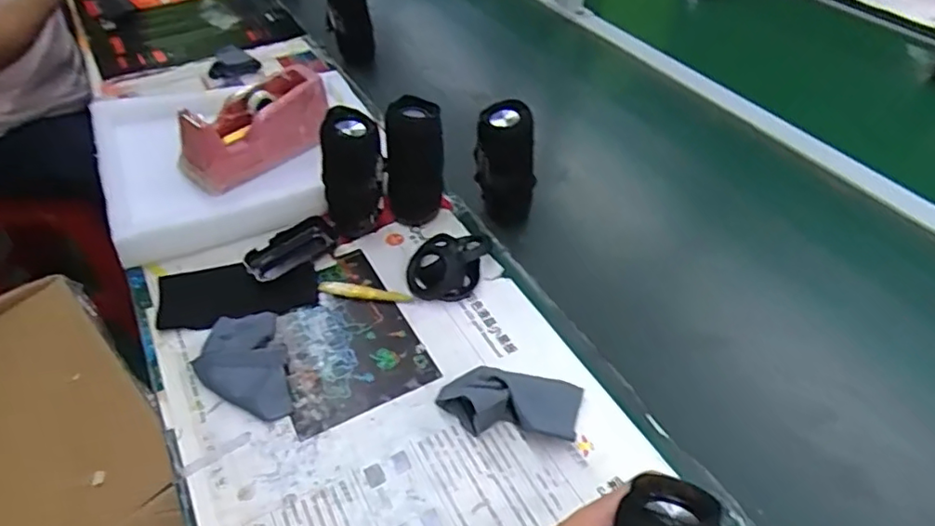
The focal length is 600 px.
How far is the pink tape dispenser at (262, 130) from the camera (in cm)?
78.1
